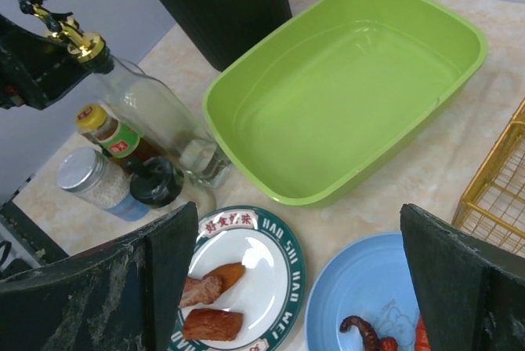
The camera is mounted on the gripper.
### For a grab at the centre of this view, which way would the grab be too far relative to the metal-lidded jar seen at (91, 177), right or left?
Right

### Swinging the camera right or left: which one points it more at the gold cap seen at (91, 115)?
Left

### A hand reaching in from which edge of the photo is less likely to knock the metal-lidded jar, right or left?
Right

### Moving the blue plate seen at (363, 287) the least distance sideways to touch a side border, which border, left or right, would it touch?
Right

